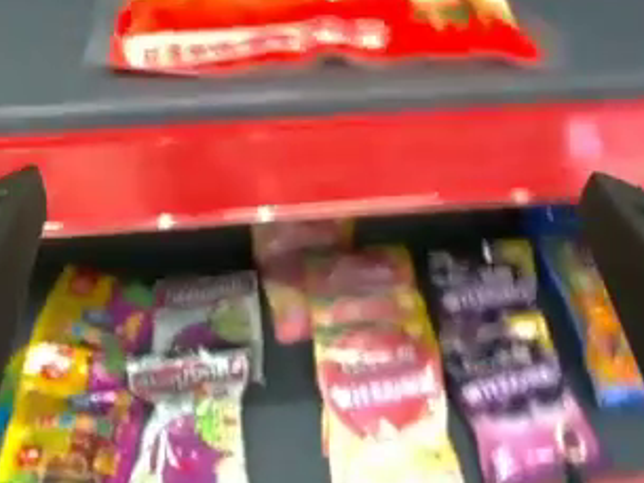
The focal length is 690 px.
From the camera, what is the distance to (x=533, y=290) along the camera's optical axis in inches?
28.87

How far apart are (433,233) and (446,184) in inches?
19.82

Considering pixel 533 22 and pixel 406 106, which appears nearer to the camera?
pixel 406 106

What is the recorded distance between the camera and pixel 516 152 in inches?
11.25

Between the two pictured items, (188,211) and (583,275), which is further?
(583,275)

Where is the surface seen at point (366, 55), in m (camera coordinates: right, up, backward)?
(0.018, 0.076, -0.286)

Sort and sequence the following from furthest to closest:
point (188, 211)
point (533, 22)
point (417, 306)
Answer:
point (417, 306)
point (533, 22)
point (188, 211)

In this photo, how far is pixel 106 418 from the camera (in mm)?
606

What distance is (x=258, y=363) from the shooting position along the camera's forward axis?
0.65m

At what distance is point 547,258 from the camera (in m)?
0.74

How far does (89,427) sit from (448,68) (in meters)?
0.46

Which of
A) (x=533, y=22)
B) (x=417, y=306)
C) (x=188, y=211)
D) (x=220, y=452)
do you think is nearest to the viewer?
(x=188, y=211)

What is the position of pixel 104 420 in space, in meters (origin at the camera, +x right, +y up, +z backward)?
(-0.193, -0.159, -0.604)

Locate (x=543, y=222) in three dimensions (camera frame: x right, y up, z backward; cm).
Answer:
(23.6, 2.0, -77.1)

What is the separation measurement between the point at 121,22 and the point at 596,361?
1.809 ft

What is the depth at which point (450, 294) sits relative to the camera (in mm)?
729

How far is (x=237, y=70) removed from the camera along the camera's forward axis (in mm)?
280

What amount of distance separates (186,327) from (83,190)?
16.98 inches

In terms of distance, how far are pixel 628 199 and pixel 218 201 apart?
0.17 m

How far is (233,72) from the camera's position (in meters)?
0.28

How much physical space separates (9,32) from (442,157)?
0.20 metres

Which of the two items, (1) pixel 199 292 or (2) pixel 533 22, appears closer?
(2) pixel 533 22

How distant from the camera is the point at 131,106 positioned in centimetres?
26.0
